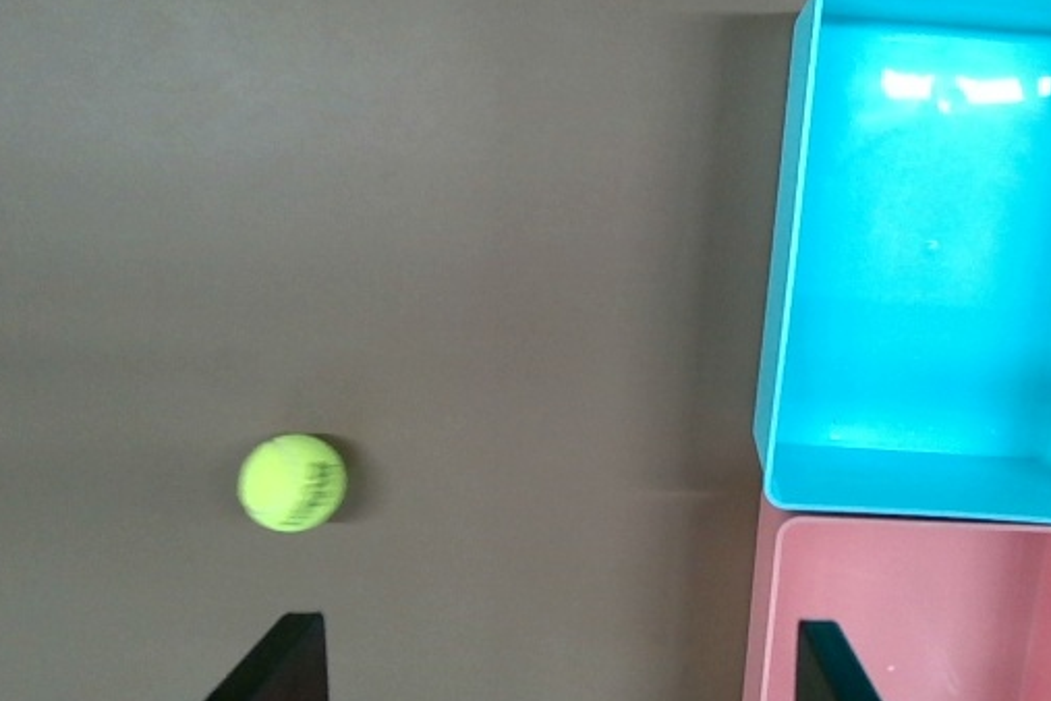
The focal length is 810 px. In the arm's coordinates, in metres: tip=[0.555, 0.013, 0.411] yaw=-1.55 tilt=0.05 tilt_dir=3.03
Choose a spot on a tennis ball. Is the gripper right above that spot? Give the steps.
Tennis ball: pixel (291, 480)
Going straight down, the gripper lands at: (603, 332)
Offset right in the picture: about -0.211 m
Offset up in the picture: about -0.090 m
Picture right, in the arm's axes = (cos(yaw), sin(yaw)) = (cos(-1.55), sin(-1.55)) = (0.021, -1.000)
Picture up, in the arm's axes = (-sin(yaw), cos(yaw)) = (1.000, 0.021)
Move = offset right * picture right + offset up * picture up = -0.211 * (0.021, -1.000) + (-0.090) * (1.000, 0.021) = (-0.094, 0.209) m
New position = tip + move = (0.555, 0.013) + (-0.094, 0.209) = (0.461, 0.222) m
Distance to move = sqrt((-0.094)^2 + 0.209^2) = 0.229 m
Lined up (within 0.02 m)? 0.229 >= 0.02, so no
